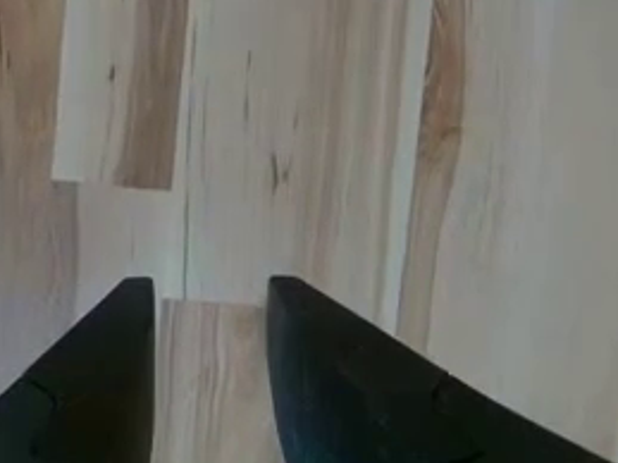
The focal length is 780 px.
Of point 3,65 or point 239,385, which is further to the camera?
point 239,385

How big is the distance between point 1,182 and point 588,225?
218mm

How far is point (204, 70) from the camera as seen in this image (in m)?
0.277

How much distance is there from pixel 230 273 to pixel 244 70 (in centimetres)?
7.5

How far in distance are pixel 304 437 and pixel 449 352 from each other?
0.223 metres

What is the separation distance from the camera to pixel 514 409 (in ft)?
1.044

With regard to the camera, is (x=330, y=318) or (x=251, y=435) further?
(x=251, y=435)

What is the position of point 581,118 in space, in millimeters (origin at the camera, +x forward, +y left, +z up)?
(307, -97, 42)

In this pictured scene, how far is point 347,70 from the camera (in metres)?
0.287

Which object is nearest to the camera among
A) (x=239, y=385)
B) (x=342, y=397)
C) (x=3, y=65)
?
(x=342, y=397)

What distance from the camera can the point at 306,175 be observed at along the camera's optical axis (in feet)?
0.950

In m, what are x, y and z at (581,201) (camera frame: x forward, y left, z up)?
(0.312, -0.098, 0.012)

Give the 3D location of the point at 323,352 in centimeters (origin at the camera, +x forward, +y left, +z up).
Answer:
(8.5, -0.1, -1.3)

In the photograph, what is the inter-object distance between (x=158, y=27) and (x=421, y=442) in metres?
0.232

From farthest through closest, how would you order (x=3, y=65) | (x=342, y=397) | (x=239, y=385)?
(x=239, y=385)
(x=3, y=65)
(x=342, y=397)

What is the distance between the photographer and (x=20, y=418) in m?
0.063

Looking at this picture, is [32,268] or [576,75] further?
[576,75]

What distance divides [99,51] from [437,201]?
136 mm

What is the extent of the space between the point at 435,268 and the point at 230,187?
8.2 centimetres

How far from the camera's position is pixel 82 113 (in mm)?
270

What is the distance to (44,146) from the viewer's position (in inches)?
10.59

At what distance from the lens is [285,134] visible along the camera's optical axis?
286 millimetres

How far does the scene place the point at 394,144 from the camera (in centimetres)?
29.5
